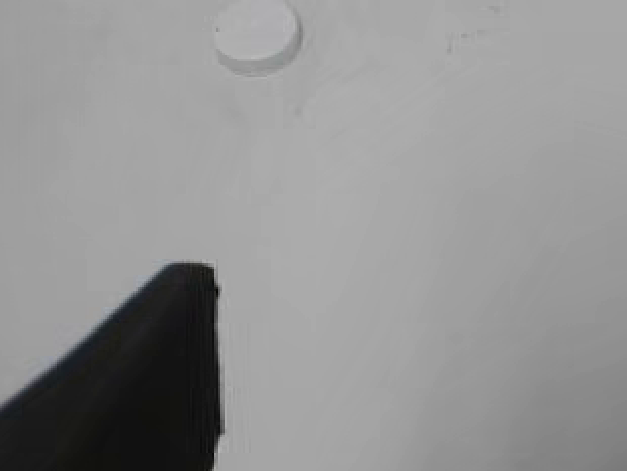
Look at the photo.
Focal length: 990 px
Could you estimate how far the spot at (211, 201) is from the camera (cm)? About 42.4 cm.
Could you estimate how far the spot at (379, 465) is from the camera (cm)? About 36.0 cm.
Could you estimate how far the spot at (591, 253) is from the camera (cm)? About 39.0 cm.
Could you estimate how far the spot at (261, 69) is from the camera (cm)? About 45.6 cm.
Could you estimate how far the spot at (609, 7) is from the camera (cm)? About 45.3 cm.
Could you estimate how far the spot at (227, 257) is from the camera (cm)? About 41.0 cm.
